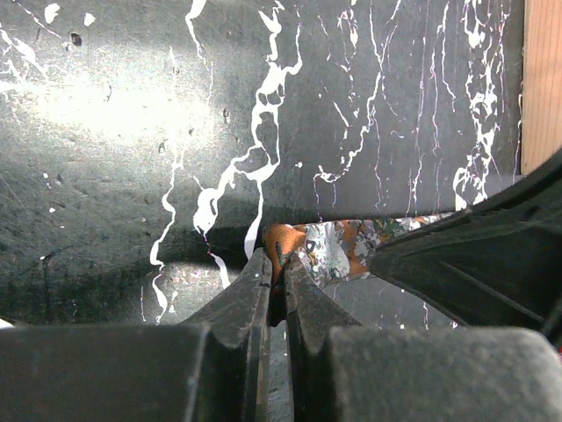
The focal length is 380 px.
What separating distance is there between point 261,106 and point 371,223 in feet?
0.310

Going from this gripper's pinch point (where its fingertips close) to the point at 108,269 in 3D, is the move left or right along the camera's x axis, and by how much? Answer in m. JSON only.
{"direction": "left", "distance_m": 0.067}

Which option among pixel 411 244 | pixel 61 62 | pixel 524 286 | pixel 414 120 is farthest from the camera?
pixel 414 120

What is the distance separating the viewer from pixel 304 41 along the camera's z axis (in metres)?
0.196

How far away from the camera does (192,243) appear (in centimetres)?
17.1

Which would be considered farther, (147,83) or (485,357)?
(147,83)

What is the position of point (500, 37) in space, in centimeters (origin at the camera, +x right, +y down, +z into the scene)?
(18.3, -14.5, 31.4)

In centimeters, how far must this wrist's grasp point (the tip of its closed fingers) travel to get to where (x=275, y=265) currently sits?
1.9

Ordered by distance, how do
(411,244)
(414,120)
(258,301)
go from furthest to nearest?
(414,120) > (411,244) > (258,301)

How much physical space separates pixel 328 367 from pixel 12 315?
5.58 inches

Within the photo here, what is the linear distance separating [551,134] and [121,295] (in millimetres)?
372

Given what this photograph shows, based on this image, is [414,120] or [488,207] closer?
[488,207]

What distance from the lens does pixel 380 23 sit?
0.748ft

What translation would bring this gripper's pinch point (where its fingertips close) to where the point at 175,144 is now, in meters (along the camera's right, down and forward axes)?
(-0.044, -0.047, 0.012)

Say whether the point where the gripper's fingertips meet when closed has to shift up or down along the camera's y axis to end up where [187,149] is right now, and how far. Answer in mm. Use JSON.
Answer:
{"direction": "up", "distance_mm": 45}

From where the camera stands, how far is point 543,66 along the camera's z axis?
0.331m

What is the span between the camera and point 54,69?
0.436 feet

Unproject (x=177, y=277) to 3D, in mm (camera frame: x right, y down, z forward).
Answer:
(-46, 29, 168)

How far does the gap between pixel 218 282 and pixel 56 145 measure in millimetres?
89

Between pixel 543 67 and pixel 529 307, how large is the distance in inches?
10.74

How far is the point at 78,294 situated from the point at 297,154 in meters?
0.120

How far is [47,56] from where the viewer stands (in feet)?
0.431

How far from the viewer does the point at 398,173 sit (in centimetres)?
25.2

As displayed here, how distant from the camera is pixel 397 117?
0.246 m

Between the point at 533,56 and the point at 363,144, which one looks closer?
the point at 363,144

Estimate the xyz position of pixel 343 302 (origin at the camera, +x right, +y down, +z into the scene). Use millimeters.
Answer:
(39, 57, 234)

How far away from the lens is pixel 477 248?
0.532ft
